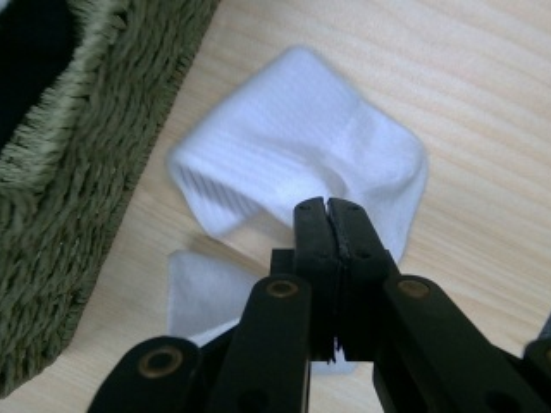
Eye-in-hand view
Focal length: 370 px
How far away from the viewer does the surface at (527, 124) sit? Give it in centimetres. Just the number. 16.0
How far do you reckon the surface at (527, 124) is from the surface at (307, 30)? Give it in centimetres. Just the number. 10.6
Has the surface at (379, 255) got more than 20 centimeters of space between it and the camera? No
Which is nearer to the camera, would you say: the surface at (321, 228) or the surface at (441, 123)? surface at (321, 228)
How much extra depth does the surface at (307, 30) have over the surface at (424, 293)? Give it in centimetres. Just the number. 9.4
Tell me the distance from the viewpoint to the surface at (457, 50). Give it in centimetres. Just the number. 16.0
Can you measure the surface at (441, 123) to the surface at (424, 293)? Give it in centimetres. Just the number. 11.6
